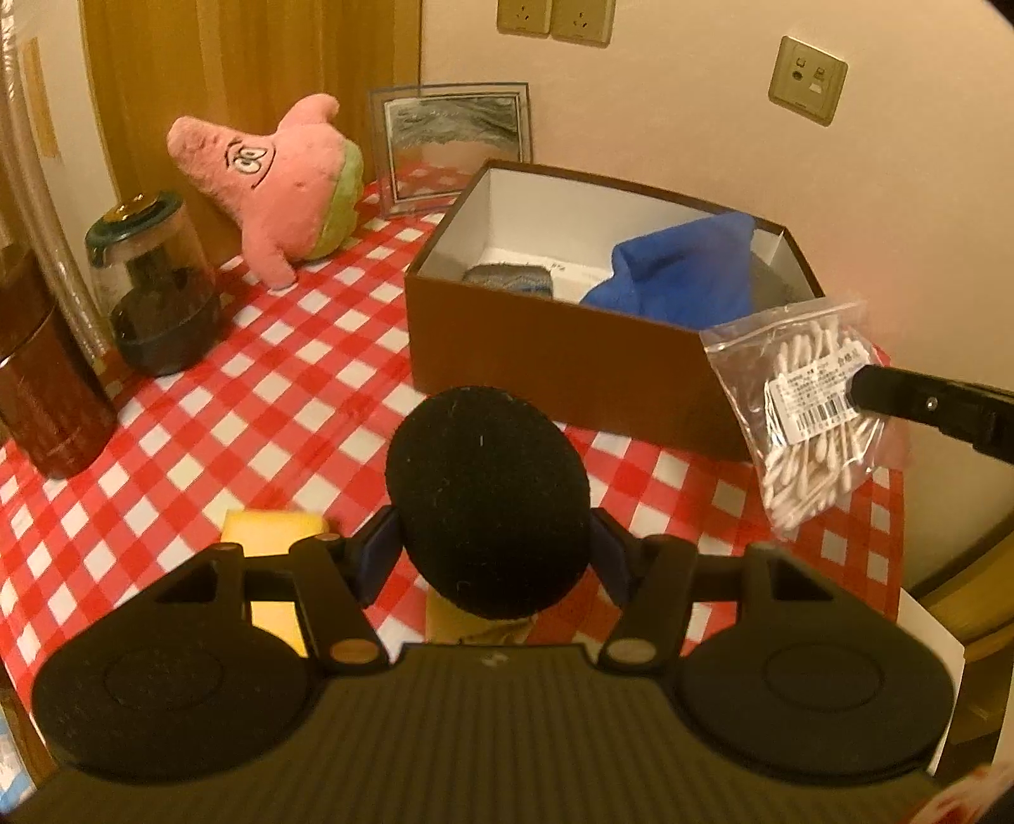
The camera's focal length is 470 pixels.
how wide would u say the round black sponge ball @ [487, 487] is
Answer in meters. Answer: Around 0.060 m across.
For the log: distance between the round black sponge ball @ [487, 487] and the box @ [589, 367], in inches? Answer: I get 8.0 in.
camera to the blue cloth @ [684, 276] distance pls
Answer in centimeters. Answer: 42.5 cm, roughly.
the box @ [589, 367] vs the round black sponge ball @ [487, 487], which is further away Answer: The box is the farther one.
